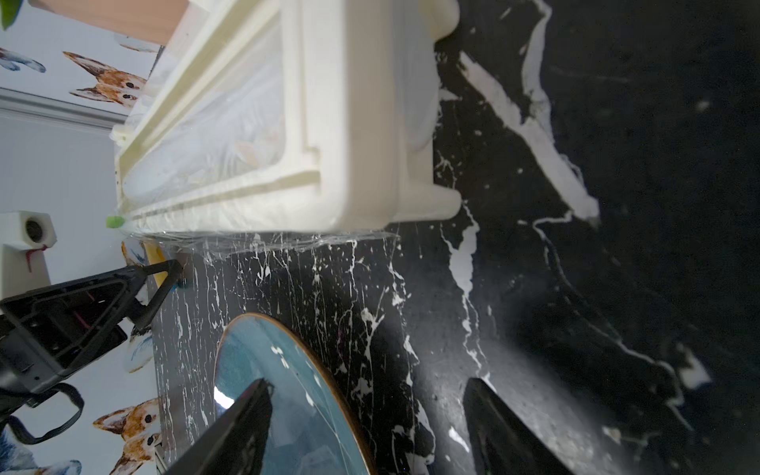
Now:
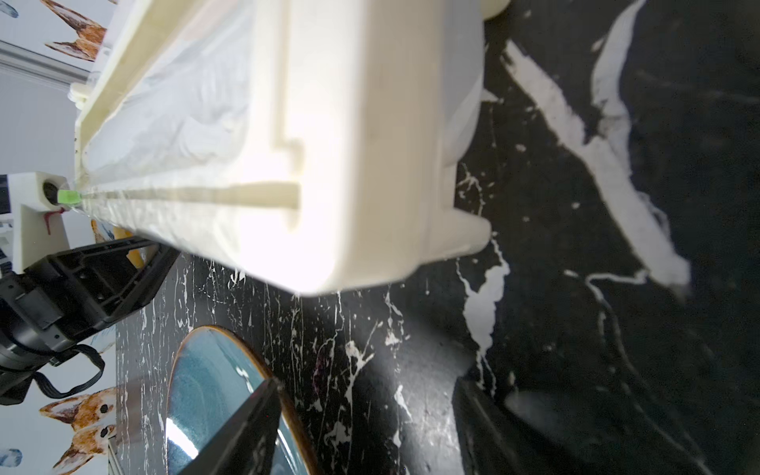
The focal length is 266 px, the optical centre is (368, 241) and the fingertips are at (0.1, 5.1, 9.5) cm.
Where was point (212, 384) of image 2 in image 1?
[253, 365]
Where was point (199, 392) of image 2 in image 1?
[240, 377]
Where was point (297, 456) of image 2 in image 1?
[335, 411]
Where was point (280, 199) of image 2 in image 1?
[309, 180]
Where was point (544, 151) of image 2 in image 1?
[494, 133]
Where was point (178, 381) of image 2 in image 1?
[221, 369]
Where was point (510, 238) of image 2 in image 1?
[477, 203]
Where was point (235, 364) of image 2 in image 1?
[272, 342]
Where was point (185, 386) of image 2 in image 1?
[227, 373]
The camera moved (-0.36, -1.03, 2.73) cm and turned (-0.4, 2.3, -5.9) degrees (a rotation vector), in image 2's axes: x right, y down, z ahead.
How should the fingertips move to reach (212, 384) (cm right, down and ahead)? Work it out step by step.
Same point in image 1: (253, 365)
Lens distortion: small
With the camera's turn undone = (253, 365) rotated by (0.4, -2.3, 5.9) degrees = (228, 352)
Parallax in y = 352 - 384 = -32 px
Pixels from centre = 352 - 241 = 111 px
Depth = (focal length * move down - pixels from centre * move ahead) / parallax = (266 * (-1.03) - 111 * 2.73) / (-32) = (-273.98 - 303.03) / (-32) = -577.01 / (-32) = 18.0 cm
Right of the camera ~ -10.5 cm
Down from the camera ~ 9.0 cm
Offset = (right, down, depth) - fingertips = (-10.5, 9.0, 18.0) - (0.1, 5.1, 9.5) = (-10.6, 3.9, 8.5) cm
Between the fingers? no
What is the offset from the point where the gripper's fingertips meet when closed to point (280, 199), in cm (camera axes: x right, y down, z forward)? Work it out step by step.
Same point in image 1: (309, 180)
Lens distortion: small, but non-square pixels can throw off triangulation
Depth ~ 4.6 cm
Right of the camera = (x - centre x) * depth / focal length = (280 - 368) * 4.6 / 266 = -1.5 cm
Down from the camera = (y - centre y) * depth / focal length = (199 - 241) * 4.6 / 266 = -0.7 cm
Offset = (right, down, depth) - fingertips = (-1.5, -0.7, 4.6) - (0.1, 5.1, 9.5) = (-1.6, -5.8, -4.9) cm
Between the fingers? no
